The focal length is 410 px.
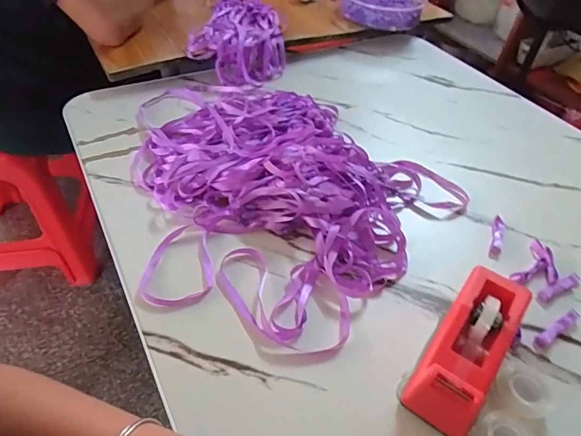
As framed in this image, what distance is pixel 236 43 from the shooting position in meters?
0.784

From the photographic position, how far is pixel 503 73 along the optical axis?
1714mm

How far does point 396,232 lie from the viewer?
1.689 feet

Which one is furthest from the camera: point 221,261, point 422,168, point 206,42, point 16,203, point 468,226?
point 16,203

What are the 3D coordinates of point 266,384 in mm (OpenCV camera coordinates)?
(-23, 158, 390)

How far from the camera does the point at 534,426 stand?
0.374m

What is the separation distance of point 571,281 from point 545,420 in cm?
19.2

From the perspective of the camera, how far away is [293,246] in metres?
0.513

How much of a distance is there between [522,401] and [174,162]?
495 millimetres

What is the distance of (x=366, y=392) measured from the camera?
0.390 meters

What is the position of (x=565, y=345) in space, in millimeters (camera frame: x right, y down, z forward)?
(296, 138, 438)

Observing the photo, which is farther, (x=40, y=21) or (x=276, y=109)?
(x=40, y=21)

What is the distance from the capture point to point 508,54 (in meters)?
1.678

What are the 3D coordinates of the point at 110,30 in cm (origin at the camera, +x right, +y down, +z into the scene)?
(-35.5, -37.0, 81.6)

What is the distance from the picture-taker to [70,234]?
1.284 m

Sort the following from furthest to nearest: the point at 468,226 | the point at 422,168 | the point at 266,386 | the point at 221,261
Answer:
1. the point at 422,168
2. the point at 468,226
3. the point at 221,261
4. the point at 266,386

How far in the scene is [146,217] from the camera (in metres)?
0.533

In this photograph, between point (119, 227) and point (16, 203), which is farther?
point (16, 203)

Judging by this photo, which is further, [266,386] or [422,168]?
[422,168]

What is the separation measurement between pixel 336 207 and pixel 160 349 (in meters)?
0.257

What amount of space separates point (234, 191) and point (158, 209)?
103 mm

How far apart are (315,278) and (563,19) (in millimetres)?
1375

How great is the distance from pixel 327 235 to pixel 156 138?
1.023 ft
